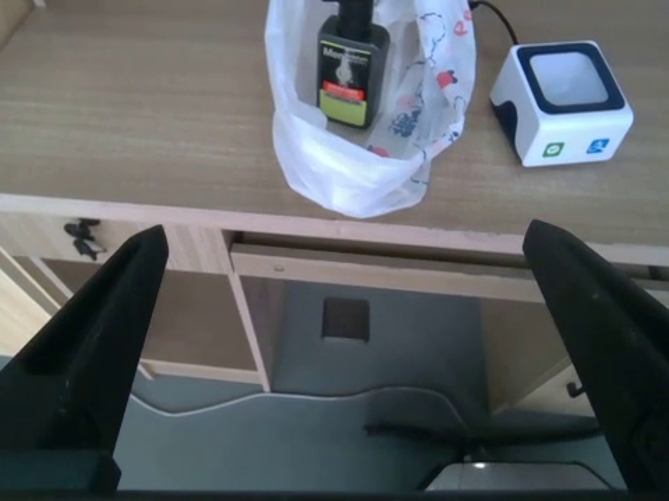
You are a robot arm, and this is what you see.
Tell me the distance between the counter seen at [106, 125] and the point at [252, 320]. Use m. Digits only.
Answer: 0.373
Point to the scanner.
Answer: [562, 105]
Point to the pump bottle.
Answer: [346, 71]
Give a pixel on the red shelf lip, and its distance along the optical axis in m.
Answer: no red shelf lip in this image
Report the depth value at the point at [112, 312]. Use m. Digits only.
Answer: 0.092
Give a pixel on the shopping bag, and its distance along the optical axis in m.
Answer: [329, 181], 0.384m
